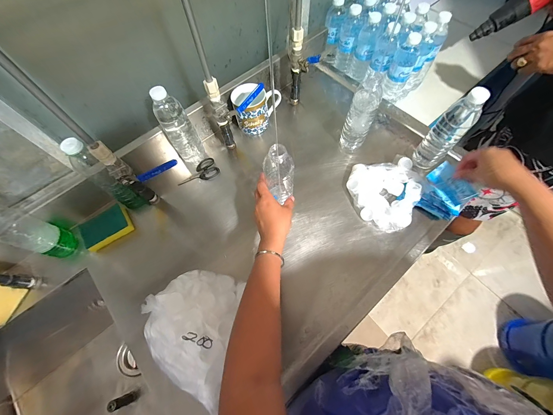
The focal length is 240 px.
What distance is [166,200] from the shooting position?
2.079ft

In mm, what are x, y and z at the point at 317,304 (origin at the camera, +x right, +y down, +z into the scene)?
(85, 202, 501)

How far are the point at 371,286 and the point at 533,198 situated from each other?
0.299 meters

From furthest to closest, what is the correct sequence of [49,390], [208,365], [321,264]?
[49,390] > [321,264] > [208,365]

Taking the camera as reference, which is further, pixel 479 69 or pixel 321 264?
pixel 479 69

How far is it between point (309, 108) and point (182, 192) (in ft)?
1.629

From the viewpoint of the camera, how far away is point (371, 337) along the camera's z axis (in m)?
1.252

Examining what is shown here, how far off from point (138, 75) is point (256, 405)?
688mm

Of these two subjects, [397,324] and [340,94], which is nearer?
[340,94]

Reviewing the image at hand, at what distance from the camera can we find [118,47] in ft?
1.723

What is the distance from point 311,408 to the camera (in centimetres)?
29.3

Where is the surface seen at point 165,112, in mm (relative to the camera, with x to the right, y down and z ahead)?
(-235, -200, 505)

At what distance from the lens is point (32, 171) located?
575mm

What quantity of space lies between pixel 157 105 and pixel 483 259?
5.669 ft

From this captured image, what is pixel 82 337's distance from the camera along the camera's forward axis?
2.846ft

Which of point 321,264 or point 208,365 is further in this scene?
point 321,264

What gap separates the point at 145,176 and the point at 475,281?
5.530 feet

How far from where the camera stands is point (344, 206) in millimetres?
599

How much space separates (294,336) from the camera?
476 mm

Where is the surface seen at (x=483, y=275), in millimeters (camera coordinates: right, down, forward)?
(1155, 379, 1343)

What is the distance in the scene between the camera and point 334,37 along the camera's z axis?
0.729 metres

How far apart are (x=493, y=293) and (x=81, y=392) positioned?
1912 mm

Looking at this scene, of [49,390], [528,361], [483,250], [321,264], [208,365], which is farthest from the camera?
[483,250]
